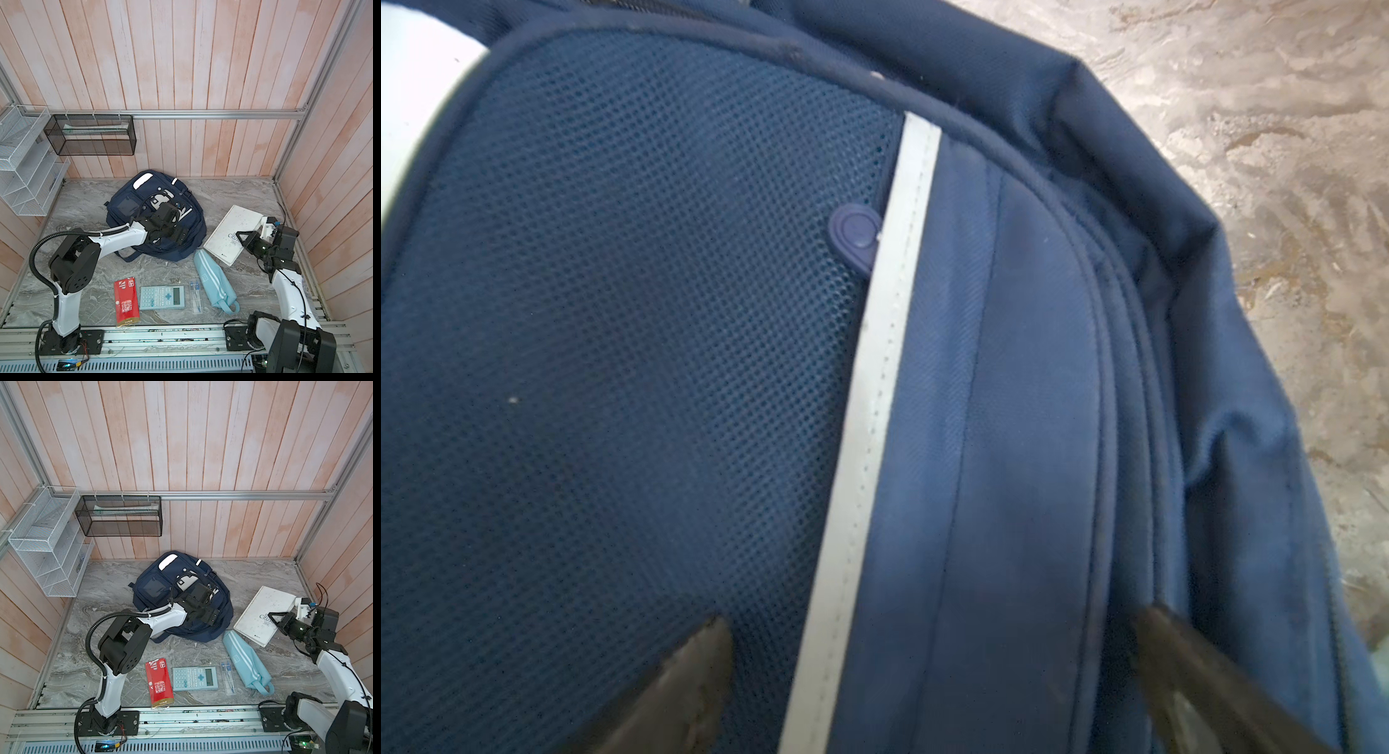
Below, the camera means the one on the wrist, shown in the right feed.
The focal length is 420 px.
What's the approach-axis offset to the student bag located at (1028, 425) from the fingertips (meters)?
Roughly 0.027 m.
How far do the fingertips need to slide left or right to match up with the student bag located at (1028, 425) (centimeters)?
Probably 2.4 cm right.
